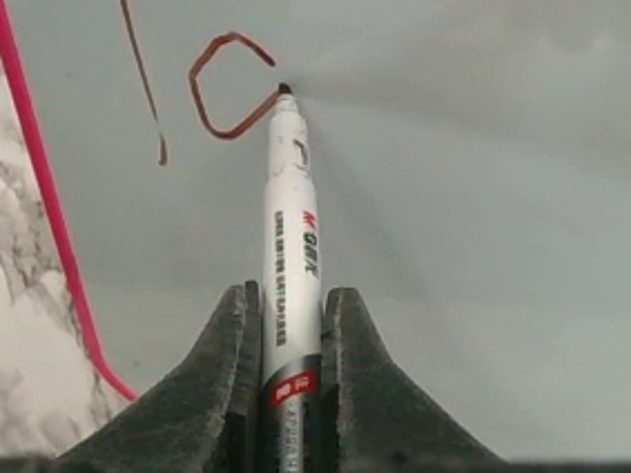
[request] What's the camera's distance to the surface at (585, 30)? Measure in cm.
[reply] 15.4
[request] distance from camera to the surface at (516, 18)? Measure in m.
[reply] 0.159
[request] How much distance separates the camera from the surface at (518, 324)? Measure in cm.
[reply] 21.4
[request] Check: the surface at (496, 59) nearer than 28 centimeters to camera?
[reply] yes
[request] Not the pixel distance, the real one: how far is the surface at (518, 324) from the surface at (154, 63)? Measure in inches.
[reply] 4.3
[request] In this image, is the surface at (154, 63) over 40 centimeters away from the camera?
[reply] no
